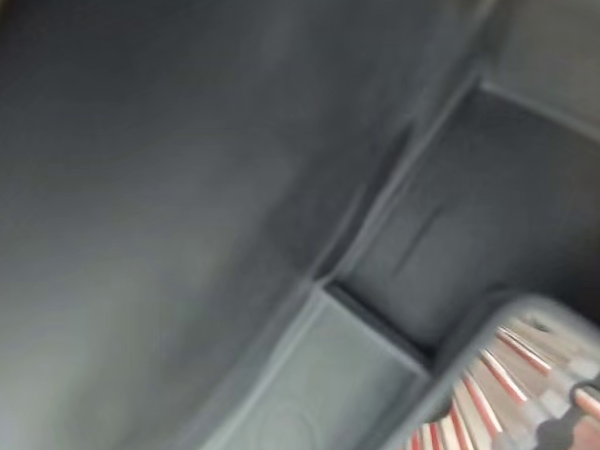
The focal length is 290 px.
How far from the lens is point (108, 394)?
0.113m

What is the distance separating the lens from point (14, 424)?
8.7 centimetres

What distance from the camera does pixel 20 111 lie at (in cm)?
10.7

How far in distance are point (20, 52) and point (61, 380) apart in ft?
0.372

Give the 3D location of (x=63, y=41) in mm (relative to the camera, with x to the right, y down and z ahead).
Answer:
(-87, -68, 109)

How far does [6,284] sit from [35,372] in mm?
29

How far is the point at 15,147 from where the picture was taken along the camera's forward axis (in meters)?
0.109

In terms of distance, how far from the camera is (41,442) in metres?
0.094

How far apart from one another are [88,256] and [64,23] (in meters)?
0.086

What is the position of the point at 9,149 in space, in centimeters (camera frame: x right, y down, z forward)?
(-10.6, -2.7, 10.7)

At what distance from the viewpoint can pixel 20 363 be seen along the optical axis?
0.289 ft

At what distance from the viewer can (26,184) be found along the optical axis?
0.114m

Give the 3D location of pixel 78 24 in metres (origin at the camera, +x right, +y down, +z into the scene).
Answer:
(-0.083, -0.075, 0.110)

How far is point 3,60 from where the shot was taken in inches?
3.89

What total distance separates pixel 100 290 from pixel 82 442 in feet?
0.196

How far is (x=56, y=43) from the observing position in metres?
0.107
